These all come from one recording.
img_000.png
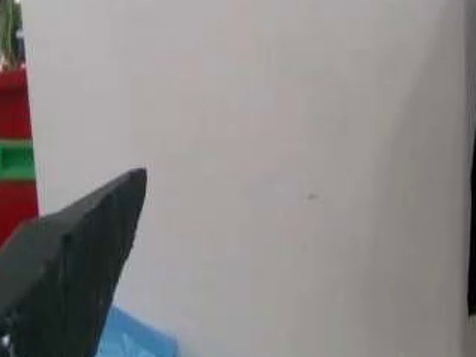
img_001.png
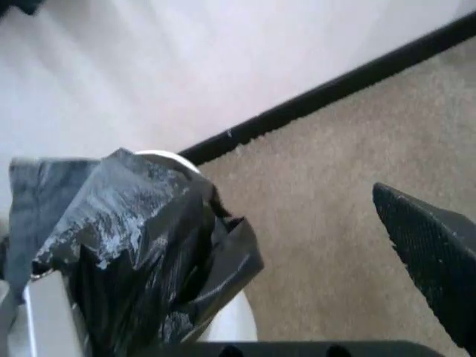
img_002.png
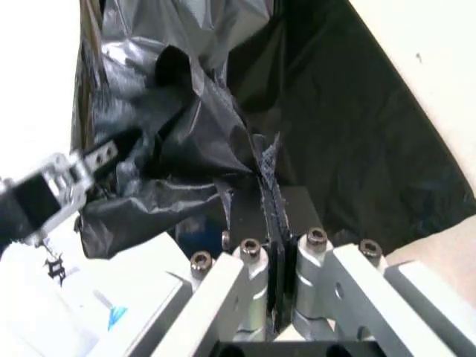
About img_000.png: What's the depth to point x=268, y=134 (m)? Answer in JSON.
{"estimate_m": 0.46}
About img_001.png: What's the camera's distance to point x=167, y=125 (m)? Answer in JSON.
{"estimate_m": 0.55}
